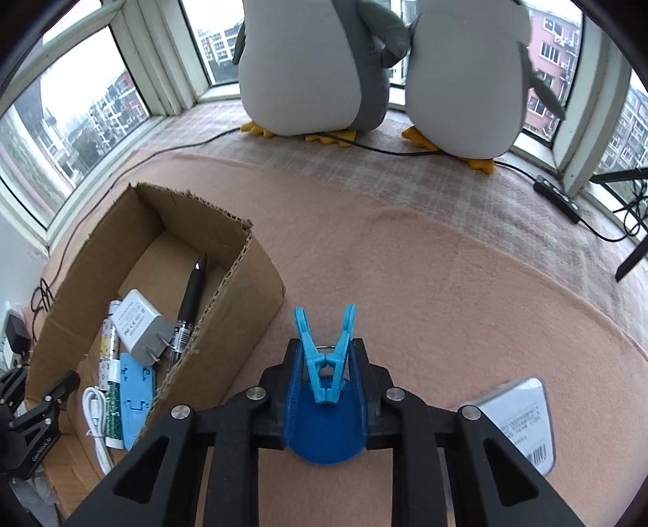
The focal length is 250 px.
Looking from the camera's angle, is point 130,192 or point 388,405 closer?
point 388,405

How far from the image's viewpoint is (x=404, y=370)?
132 mm

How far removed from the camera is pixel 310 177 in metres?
0.216

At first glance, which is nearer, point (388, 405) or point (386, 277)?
point (388, 405)

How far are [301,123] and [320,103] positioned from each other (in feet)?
0.111

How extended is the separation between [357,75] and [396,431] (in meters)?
0.259

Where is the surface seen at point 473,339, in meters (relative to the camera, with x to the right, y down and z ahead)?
(0.092, 0.036, 0.134)

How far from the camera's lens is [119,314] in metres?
0.134

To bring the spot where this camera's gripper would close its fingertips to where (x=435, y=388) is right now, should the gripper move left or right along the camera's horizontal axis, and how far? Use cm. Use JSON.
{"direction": "right", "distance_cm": 6.2}

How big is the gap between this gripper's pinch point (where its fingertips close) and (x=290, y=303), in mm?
44

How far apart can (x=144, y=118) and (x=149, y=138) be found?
0.083 metres

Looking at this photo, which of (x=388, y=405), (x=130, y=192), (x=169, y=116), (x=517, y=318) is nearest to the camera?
(x=388, y=405)

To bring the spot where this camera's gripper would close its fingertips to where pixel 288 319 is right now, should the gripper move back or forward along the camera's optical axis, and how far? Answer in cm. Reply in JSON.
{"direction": "forward", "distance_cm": 2.5}

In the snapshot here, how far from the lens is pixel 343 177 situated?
212 mm

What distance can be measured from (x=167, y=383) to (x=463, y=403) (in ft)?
0.493

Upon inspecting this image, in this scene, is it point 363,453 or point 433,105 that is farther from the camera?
point 433,105

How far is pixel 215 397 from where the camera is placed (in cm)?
11.9

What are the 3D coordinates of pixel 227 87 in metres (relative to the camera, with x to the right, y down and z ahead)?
(-0.200, -0.396, 0.368)

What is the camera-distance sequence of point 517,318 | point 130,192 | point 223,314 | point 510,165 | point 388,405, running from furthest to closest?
point 510,165
point 130,192
point 517,318
point 223,314
point 388,405

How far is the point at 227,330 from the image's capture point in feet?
0.338

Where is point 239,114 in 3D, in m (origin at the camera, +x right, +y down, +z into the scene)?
(-0.138, -0.267, 0.320)

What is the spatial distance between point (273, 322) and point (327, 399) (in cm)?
6.5

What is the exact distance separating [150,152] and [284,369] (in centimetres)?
46.3

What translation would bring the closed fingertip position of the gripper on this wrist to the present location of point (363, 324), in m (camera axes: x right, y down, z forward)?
(0.022, -0.010, 0.018)

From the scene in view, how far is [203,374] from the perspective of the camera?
9.7 centimetres

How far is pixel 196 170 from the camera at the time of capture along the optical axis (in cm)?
25.2

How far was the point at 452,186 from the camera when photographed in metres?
0.195
